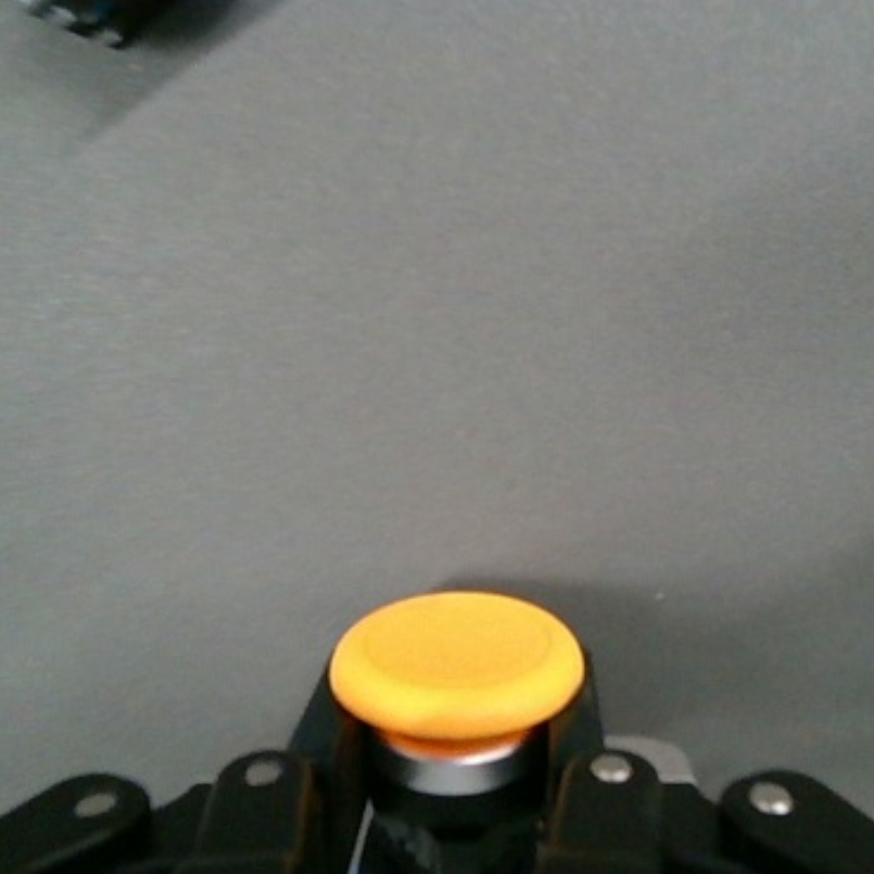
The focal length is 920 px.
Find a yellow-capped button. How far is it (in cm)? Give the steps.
Pixel: (438, 666)
Edge pixels: (331, 667), (583, 667)
Size in the image = 583 - 331 = 252 px
Real size ≈ 3.9 cm
Depth = focal length × real size / size in the image = 920 × 3.9 / 252 = 14.2 cm
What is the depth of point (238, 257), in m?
0.16
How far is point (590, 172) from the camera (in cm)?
15.7
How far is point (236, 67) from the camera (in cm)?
15.6
